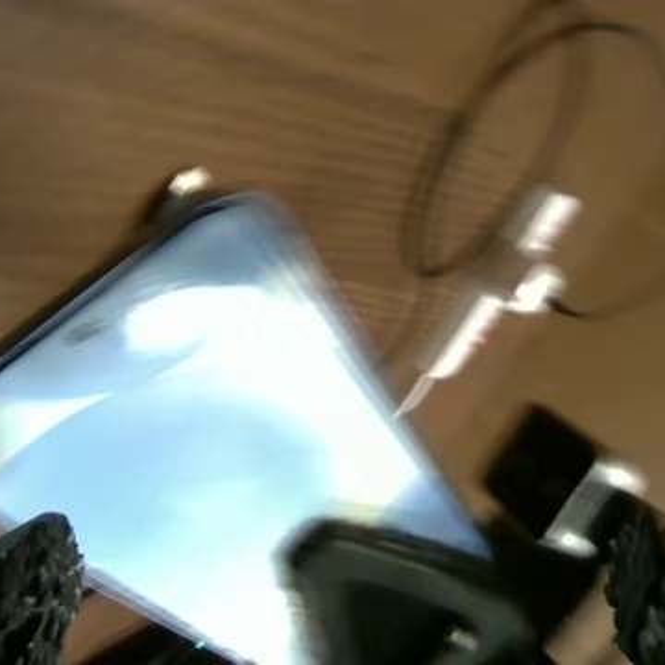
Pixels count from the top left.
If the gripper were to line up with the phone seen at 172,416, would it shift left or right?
left
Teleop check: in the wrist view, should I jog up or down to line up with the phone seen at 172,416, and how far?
5 millimeters up
